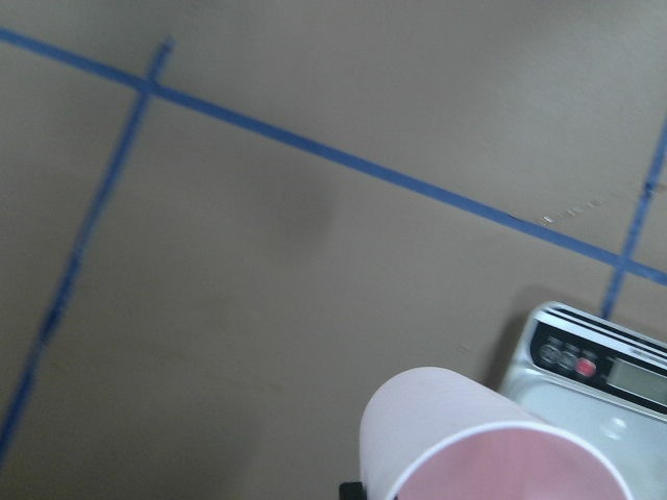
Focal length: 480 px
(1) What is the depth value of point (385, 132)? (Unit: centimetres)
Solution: 37.4 centimetres or so.
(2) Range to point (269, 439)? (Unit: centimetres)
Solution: That's 37.1 centimetres.
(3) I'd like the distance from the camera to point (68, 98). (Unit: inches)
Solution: Roughly 14.2 inches.
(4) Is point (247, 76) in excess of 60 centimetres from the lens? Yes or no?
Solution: No.
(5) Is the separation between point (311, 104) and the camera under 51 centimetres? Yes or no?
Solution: Yes.
